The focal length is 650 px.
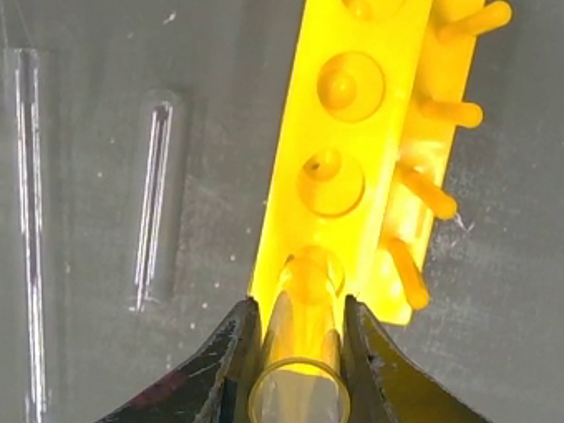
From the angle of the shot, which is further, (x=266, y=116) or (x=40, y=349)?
(x=40, y=349)

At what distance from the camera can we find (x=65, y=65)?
295 mm

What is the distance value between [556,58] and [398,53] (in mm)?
127

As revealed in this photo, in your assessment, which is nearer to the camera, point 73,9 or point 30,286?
point 73,9

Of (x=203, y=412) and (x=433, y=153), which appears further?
(x=433, y=153)

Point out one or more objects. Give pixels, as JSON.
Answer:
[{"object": "clear tube", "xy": [307, 307]}]

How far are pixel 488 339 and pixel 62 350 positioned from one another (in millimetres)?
208

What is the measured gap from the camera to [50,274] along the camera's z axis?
312 mm

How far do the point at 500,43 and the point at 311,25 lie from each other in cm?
12.7

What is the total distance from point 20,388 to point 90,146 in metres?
0.125

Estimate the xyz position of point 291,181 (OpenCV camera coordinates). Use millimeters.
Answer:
(3, -10, 211)

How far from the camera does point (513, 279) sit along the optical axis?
30.9cm

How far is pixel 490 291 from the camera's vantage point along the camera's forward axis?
31.1cm

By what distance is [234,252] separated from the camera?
12.17 inches

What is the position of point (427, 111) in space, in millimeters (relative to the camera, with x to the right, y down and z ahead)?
(60, -41, 268)

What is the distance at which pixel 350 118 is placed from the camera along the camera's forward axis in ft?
0.682

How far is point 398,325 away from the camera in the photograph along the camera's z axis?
314 millimetres

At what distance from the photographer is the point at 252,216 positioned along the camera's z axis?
1.004 feet
